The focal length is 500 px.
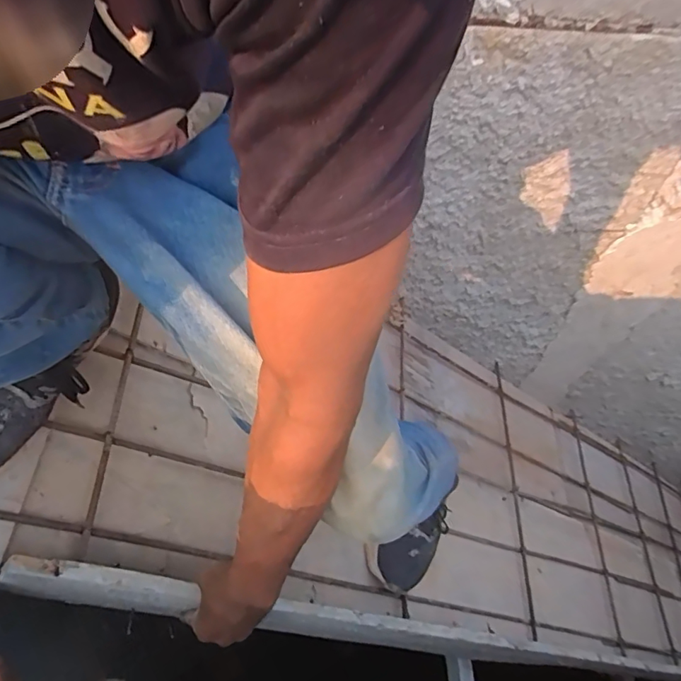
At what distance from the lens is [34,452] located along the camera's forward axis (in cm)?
52.7

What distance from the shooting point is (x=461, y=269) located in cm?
112.5

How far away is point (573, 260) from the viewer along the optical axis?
1.103 meters

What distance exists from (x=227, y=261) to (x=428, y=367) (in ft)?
2.789

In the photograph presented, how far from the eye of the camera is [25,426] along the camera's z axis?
48.0cm

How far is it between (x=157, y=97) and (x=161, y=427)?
19.74 inches

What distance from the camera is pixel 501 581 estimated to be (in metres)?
1.022

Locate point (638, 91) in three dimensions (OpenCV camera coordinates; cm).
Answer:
(43.7, -35.7, 84.6)

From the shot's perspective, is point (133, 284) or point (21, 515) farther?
point (21, 515)

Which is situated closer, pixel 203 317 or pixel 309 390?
pixel 309 390

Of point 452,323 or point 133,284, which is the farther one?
point 452,323

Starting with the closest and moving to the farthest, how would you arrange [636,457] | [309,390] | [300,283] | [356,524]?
[300,283] → [309,390] → [356,524] → [636,457]

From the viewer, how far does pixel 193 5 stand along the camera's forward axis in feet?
0.632

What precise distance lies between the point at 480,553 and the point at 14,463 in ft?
2.892

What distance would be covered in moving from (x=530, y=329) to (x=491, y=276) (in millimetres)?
226

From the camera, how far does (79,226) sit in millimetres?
360

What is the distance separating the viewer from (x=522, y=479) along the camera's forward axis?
1248 millimetres

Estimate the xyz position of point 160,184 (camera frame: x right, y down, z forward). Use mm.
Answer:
(-137, -113, 390)

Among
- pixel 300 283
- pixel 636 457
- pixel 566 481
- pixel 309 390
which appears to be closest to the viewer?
pixel 300 283

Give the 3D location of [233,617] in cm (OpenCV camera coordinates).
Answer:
(-11.0, 28.5, 47.6)

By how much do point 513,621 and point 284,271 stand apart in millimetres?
1020

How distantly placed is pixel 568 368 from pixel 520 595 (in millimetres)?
622

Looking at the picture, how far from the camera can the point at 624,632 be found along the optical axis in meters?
1.238
